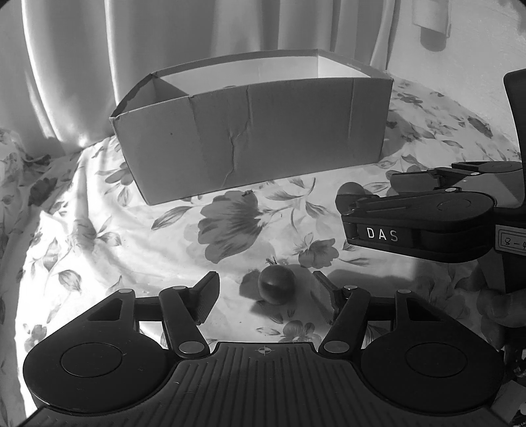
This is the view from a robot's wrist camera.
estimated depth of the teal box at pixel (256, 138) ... 22.1 centimetres
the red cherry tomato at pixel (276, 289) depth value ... 15.8 centimetres
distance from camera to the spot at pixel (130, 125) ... 18.2 centimetres
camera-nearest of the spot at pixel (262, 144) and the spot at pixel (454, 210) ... The spot at pixel (454, 210)
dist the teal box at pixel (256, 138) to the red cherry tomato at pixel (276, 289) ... 13.8 centimetres
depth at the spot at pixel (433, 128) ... 34.8 centimetres
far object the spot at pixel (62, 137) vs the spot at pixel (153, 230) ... The spot at pixel (62, 137)
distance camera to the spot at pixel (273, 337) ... 15.1 centimetres
